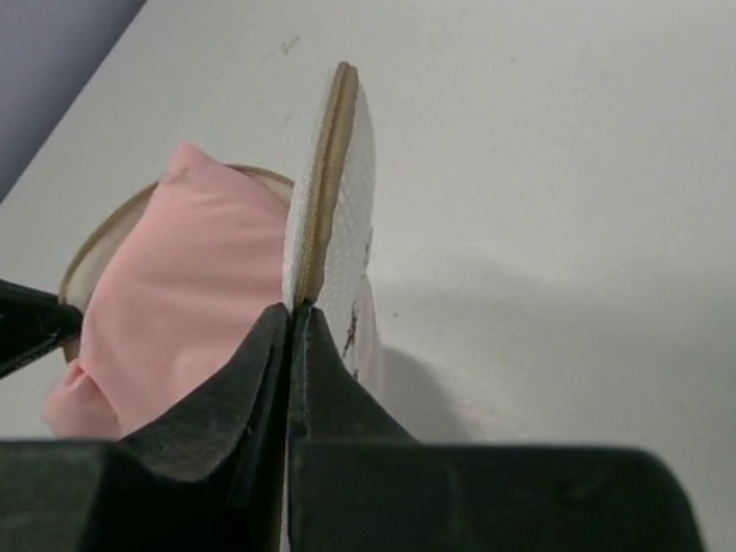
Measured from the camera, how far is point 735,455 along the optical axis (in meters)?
0.45

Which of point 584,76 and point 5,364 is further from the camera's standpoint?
point 584,76

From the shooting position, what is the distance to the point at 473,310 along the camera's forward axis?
535mm

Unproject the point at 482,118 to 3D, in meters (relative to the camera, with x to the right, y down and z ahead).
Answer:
(0.103, -0.143, 0.609)

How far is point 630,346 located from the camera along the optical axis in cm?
49.3

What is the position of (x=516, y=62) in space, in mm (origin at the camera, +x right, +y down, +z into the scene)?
(138, -199, 625)

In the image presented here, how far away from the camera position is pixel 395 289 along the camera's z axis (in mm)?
561

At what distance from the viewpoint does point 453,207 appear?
1.899 feet

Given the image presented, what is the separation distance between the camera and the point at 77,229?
0.69 meters

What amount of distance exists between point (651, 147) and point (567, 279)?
134 mm

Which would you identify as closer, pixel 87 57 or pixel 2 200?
pixel 2 200

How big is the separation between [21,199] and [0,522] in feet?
2.65

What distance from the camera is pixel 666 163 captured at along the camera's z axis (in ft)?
1.78

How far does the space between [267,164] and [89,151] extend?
0.23 metres

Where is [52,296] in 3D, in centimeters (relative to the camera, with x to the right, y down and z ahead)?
(-15.0, 1.0, 30.8)

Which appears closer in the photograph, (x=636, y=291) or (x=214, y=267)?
(x=214, y=267)

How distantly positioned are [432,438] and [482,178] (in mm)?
224

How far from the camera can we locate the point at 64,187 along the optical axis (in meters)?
0.72

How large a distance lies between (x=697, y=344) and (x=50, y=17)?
76.2 centimetres

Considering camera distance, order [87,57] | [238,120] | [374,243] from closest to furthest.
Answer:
[374,243]
[238,120]
[87,57]

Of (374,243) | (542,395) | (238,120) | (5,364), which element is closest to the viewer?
(5,364)

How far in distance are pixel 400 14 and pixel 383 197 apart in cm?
22.3

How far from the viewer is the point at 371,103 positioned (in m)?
0.65
